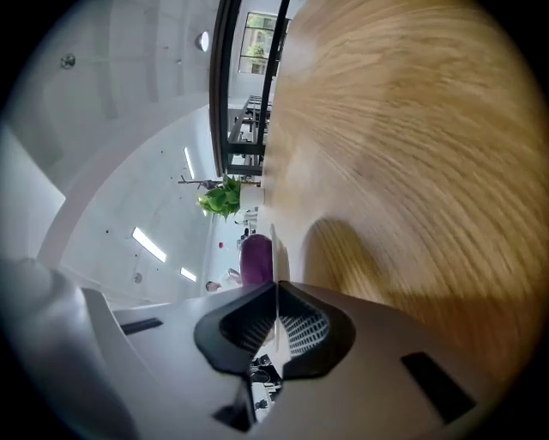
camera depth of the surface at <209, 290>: 230.4 centimetres
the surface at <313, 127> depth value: 13.1 centimetres
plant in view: yes
